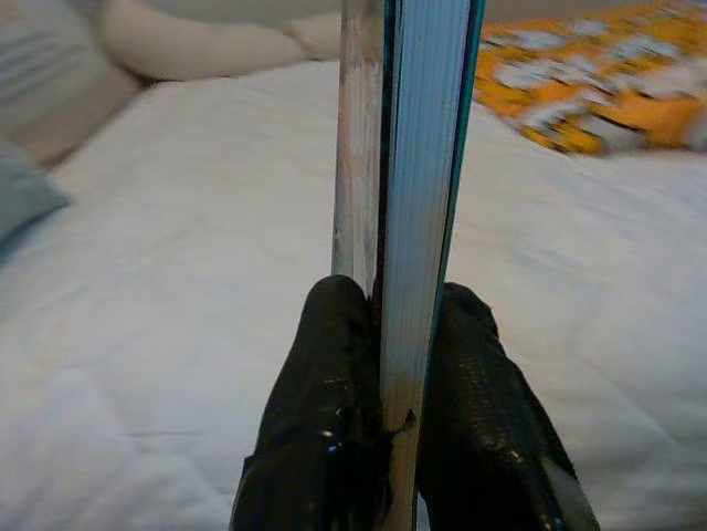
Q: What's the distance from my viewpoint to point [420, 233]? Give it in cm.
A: About 6.4 centimetres from the camera.
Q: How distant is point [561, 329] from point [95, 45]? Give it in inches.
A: Around 43.9 inches, point to point.
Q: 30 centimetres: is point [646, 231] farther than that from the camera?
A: Yep
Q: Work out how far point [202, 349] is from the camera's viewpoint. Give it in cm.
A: About 36.2 centimetres from the camera.
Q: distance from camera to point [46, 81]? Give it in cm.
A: I'd estimate 81.2 centimetres.
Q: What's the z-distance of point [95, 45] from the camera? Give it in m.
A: About 0.992 metres.
